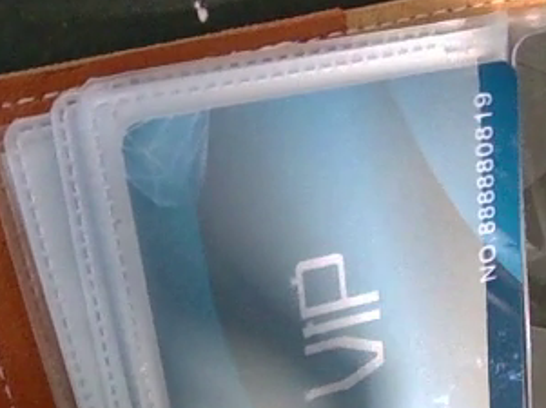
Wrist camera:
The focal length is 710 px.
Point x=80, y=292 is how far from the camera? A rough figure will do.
That's 9 cm.
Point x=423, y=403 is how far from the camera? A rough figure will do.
That's 11 cm.
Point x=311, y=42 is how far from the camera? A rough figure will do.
That's 9 cm.
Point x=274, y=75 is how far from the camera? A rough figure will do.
That's 9 cm.
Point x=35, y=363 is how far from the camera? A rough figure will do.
That's 9 cm.
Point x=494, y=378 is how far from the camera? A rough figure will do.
That's 11 cm.
